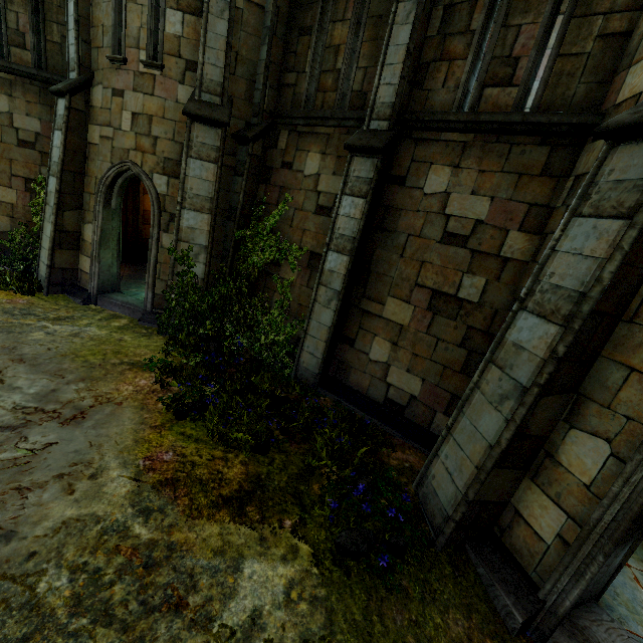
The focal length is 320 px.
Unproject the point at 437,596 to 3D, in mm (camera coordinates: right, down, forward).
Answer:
(1354, 3205, 3750)

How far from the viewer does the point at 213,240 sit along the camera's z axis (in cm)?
811

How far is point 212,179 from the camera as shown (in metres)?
7.80

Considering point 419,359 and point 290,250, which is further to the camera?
point 290,250

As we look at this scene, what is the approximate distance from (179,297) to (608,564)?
8745 millimetres

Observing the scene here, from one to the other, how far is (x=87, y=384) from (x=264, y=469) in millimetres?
3654

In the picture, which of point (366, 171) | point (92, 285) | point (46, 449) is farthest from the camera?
point (92, 285)

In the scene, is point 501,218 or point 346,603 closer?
point 346,603

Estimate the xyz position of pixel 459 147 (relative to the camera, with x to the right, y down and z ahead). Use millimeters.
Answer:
(2479, -3128, 5770)

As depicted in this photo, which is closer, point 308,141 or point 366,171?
point 366,171

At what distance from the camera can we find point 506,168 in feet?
17.6

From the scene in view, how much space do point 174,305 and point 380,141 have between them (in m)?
5.98

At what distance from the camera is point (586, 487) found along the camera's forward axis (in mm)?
3512

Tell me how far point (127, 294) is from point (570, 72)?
12025mm

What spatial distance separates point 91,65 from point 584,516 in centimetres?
1322

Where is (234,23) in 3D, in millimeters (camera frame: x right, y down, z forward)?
(-2000, -6855, 7398)

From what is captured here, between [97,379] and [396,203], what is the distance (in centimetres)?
665

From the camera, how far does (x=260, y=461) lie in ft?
16.2

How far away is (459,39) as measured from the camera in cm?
562

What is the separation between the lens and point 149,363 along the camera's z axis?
675 centimetres

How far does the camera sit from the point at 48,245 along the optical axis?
29.3ft

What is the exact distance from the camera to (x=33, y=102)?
9.61 meters

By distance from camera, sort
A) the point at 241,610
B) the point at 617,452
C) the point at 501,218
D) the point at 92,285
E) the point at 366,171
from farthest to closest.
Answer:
the point at 92,285 → the point at 366,171 → the point at 501,218 → the point at 617,452 → the point at 241,610
